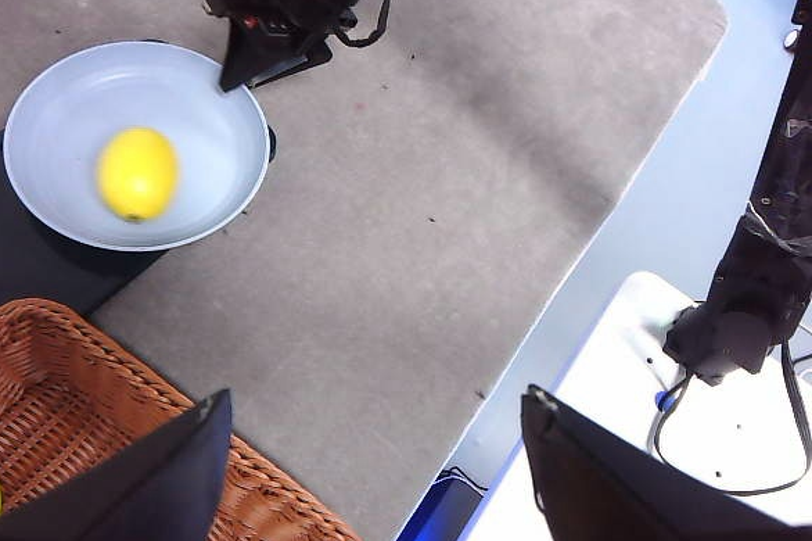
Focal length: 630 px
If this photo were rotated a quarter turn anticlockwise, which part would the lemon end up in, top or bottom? bottom
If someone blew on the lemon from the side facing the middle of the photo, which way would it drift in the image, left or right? left
